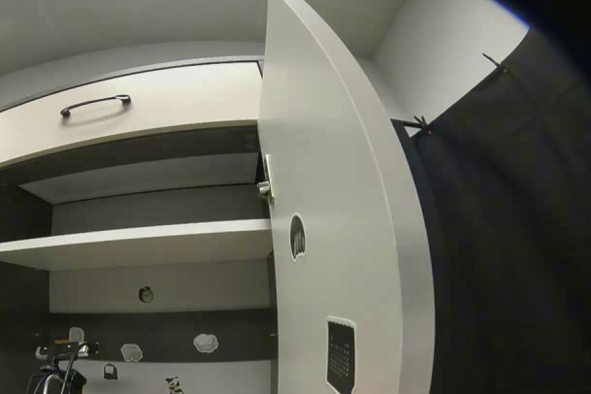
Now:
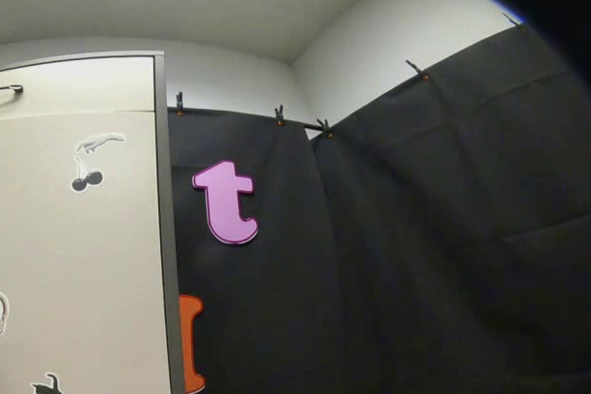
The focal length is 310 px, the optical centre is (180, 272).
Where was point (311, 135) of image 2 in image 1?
[410, 132]
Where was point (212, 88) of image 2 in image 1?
hidden
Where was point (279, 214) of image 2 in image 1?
hidden
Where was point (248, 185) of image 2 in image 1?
hidden
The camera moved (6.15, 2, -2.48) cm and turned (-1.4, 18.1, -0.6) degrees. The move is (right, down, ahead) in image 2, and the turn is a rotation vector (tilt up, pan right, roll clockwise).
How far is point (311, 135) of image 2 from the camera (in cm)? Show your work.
In image 1: (410, 132)
Lens distortion: too large to triangulate
Depth ≈ 116.7 cm
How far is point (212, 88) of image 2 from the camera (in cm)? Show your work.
In image 1: hidden, so can't triangulate
Depth ≈ 187.2 cm
